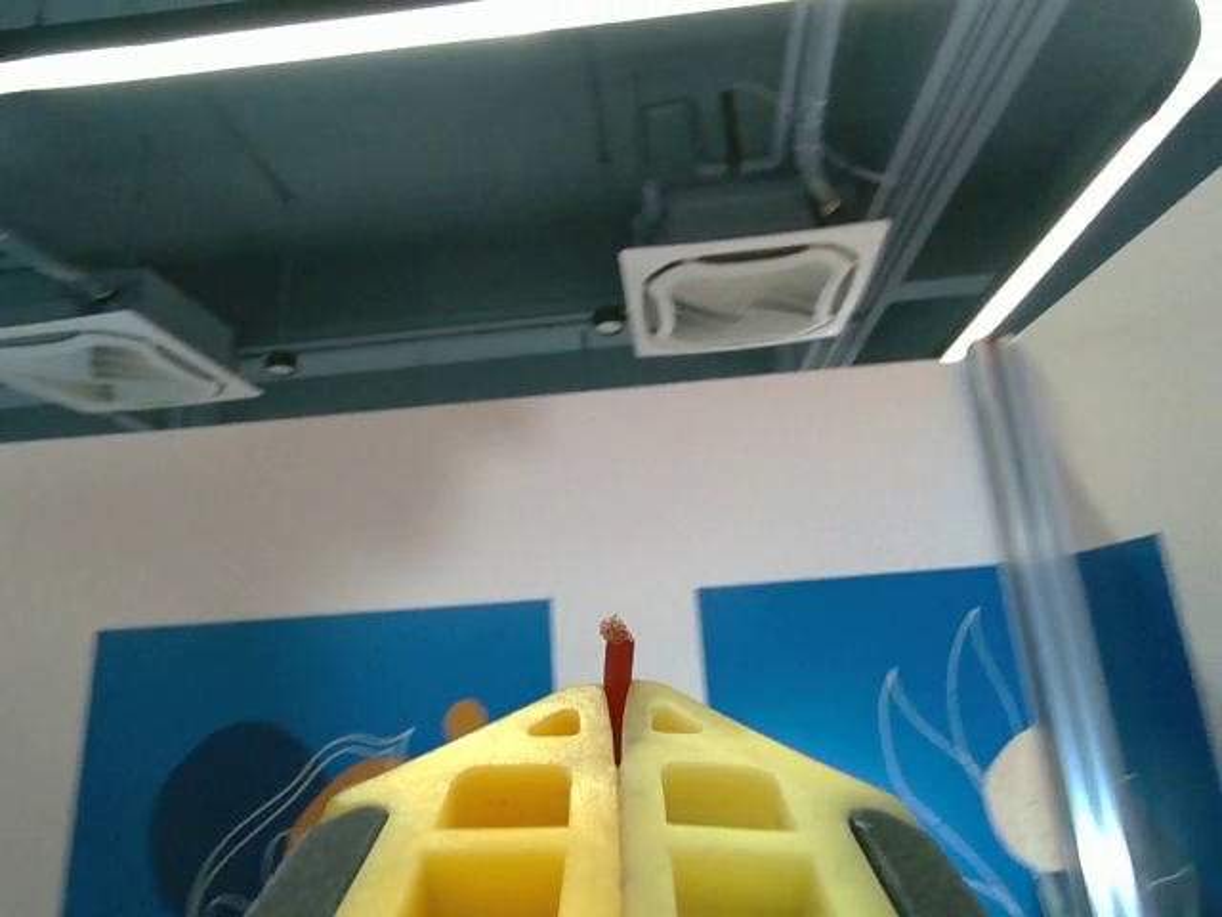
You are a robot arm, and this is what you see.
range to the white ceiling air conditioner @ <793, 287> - 291.9 cm
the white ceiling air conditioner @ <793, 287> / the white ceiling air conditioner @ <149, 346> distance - 261.6 cm
